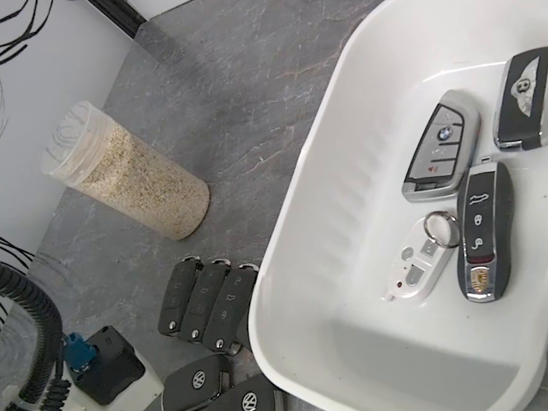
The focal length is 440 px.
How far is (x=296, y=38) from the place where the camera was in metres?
0.483

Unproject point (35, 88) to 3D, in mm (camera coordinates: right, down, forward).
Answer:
(-347, -155, 777)

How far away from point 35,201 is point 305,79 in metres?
0.516

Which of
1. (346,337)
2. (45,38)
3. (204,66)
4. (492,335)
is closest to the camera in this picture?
(492,335)

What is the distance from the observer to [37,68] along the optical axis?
781mm

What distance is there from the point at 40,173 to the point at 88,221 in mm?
195

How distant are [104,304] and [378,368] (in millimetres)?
351

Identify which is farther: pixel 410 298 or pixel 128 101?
pixel 128 101

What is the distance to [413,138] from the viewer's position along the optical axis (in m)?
0.311

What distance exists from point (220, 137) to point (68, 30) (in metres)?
0.445

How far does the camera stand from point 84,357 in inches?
11.10

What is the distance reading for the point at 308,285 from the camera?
0.269 metres

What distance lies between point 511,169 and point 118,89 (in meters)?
0.647

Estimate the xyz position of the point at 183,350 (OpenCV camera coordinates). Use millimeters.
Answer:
(-75, 118, 386)

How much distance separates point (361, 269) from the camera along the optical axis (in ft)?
0.957

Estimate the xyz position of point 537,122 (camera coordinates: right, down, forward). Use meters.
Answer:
(0.149, -0.044, 0.232)

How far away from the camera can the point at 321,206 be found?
0.285m

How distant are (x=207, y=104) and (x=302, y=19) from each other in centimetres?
14.1

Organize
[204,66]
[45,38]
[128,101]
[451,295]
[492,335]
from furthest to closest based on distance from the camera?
1. [45,38]
2. [128,101]
3. [204,66]
4. [451,295]
5. [492,335]

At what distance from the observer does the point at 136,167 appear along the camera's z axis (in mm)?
408

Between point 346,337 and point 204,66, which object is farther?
point 204,66

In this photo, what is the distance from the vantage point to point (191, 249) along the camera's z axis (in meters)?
0.444

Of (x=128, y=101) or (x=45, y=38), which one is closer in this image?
(x=128, y=101)
